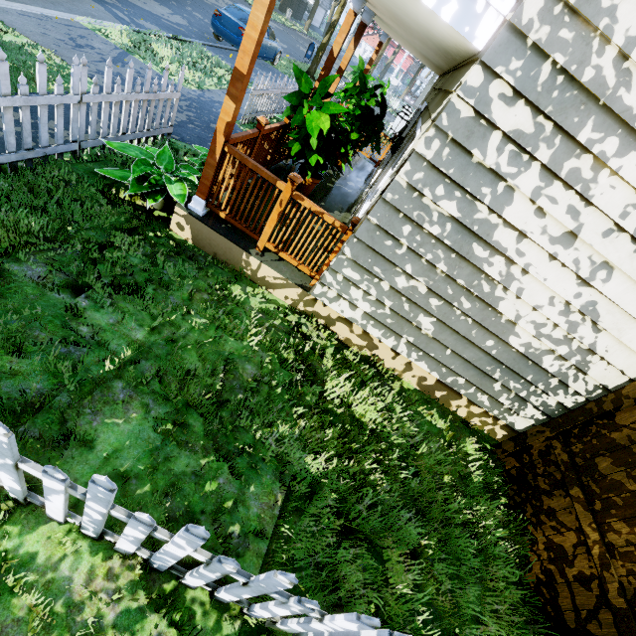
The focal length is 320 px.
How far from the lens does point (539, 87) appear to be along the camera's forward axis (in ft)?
8.13

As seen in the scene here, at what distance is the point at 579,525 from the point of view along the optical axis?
3.29 meters

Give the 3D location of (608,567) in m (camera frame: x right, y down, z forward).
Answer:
(2.64, 2.27, 2.89)

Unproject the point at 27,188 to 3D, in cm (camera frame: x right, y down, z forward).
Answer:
(-318, -142, 347)

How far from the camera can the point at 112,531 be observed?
205cm

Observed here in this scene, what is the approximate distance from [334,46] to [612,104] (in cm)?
449

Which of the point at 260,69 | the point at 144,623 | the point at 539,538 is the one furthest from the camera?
the point at 260,69

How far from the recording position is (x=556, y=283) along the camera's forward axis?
3.28 meters

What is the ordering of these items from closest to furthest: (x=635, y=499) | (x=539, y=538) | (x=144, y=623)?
(x=144, y=623) < (x=635, y=499) < (x=539, y=538)

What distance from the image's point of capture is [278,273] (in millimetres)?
4117

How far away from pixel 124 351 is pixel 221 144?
2.38 metres

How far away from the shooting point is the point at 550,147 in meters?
2.67

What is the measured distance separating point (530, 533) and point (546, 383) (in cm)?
175

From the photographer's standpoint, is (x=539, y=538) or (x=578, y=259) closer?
(x=578, y=259)

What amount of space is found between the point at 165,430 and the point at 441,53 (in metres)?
5.48

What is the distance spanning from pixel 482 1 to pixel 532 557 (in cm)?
522

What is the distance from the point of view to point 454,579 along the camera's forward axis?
3062 millimetres

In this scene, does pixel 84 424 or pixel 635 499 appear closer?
pixel 84 424

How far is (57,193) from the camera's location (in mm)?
3529

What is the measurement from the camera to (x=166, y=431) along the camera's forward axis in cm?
253

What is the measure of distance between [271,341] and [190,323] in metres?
0.88

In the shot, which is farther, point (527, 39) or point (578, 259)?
point (578, 259)

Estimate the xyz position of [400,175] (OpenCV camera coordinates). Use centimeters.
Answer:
(80, -138, 307)
